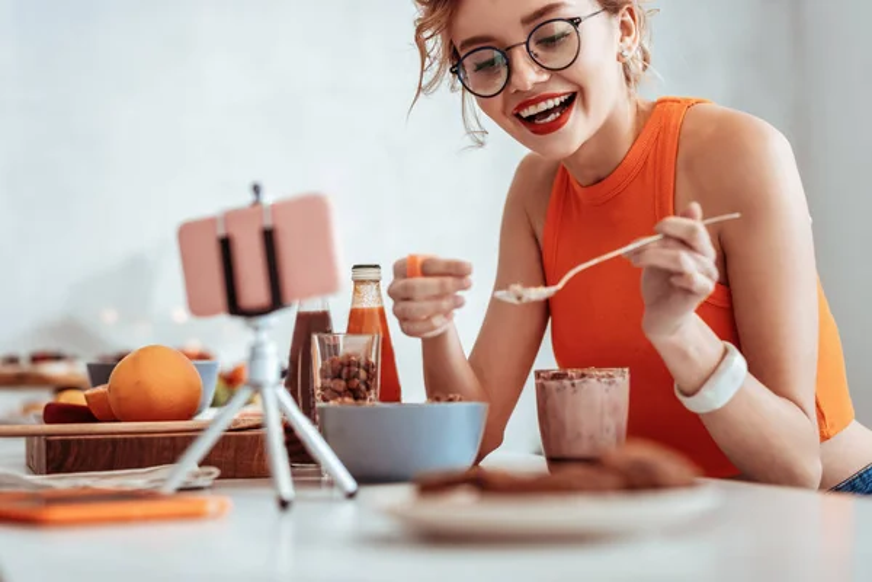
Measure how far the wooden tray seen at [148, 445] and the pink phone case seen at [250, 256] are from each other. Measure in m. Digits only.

0.412

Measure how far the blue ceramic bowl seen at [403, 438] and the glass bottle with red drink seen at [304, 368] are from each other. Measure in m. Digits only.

0.319

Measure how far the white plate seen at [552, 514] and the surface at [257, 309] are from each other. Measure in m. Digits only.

0.312

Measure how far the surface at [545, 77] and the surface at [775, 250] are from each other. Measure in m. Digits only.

0.324

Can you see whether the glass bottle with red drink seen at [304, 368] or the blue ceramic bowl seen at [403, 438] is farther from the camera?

glass bottle with red drink

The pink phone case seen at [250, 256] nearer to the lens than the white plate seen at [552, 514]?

No.

